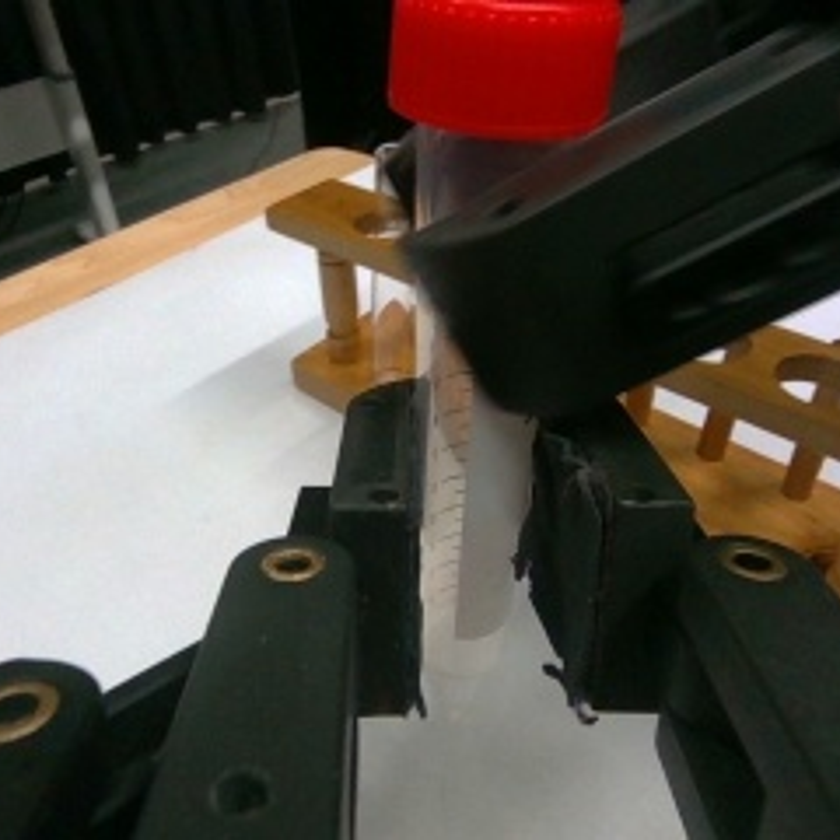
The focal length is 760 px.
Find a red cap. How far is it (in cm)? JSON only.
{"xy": [502, 61], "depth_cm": 6.0}
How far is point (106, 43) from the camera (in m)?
2.007
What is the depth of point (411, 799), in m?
0.200
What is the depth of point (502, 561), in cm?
9.7
